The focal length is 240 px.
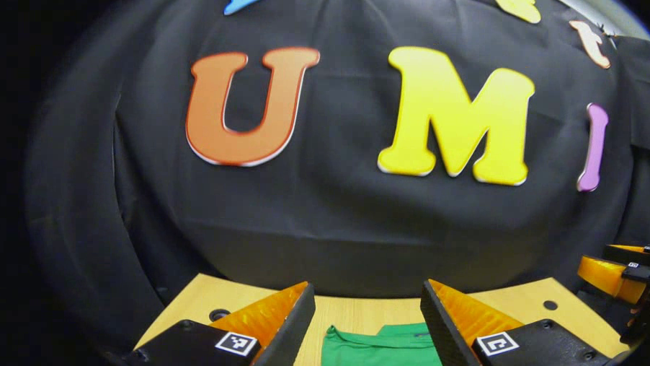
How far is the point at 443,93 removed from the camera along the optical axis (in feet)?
1.21

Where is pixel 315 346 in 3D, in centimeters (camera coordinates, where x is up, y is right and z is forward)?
(-33.2, -3.7, 32.0)

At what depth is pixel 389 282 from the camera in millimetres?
453

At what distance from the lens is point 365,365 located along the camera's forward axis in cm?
26.5

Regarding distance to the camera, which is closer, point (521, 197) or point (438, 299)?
point (438, 299)

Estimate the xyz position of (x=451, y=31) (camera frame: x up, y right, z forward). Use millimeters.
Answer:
(383, 244, 339)

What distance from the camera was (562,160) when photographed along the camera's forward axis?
0.32m

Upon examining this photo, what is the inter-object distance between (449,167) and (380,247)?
0.745ft

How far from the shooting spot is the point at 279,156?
1.416ft

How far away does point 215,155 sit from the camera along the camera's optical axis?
1.457 feet

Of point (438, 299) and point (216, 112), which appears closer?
point (438, 299)

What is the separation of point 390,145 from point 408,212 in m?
0.15

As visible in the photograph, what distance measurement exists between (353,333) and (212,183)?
17.44 inches

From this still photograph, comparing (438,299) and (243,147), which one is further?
(243,147)

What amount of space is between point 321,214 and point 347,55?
35.3cm

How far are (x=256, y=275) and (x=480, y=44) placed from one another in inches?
30.96

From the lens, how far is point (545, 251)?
38.2 centimetres

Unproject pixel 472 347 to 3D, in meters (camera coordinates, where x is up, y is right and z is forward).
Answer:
(-0.068, 0.049, 0.049)

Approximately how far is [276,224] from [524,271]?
0.66m

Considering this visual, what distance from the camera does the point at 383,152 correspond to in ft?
1.34

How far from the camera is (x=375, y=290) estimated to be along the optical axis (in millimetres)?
463
